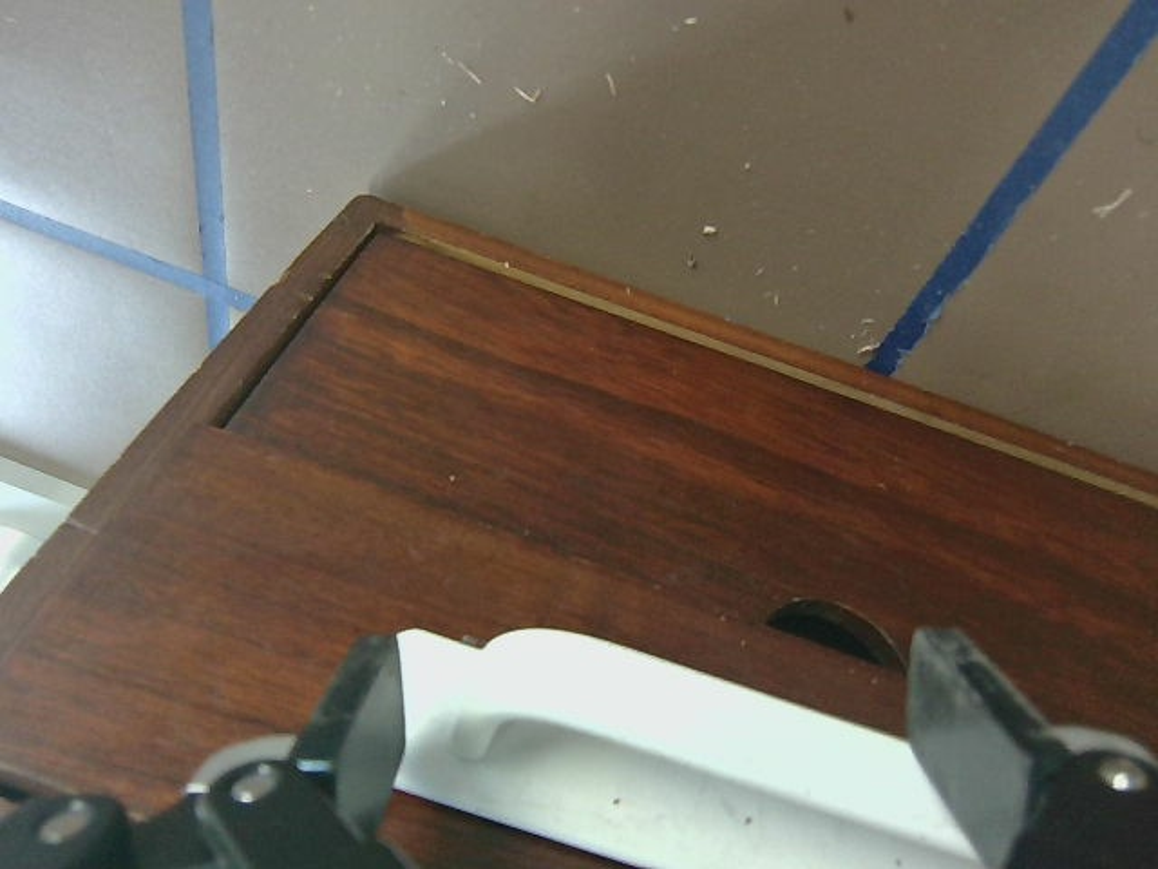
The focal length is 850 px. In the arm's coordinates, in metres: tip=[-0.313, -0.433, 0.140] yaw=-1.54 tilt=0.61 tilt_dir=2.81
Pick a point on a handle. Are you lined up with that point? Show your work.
Handle: at (724, 726)
Spot straight below the gripper: (751, 238)
Gap right in the image ≈ 0.015 m (measured parallel to the ground, though from here the point appears left of the landing spot)
Gap up in the image ≈ -0.022 m
Image right, in the arm's axes = (cos(yaw), sin(yaw)) = (cos(-1.54), sin(-1.54)) = (0.031, -1.000)
Image up, in the arm's axes = (-sin(yaw), cos(yaw)) = (1.000, 0.031)
Move = gap right × image right + gap up × image up = 0.015 × (0.031, -1.000) + (-0.022) × (1.000, 0.031) = (-0.022, -0.016) m
Goal = tip + move = (-0.313, -0.433) + (-0.022, -0.016) = (-0.335, -0.449) m
Distance to move = √((-0.022)² + (-0.016)²) = 0.027 m
Lined up (within 0.02 m)? 0.027 ≥ 0.02, so no
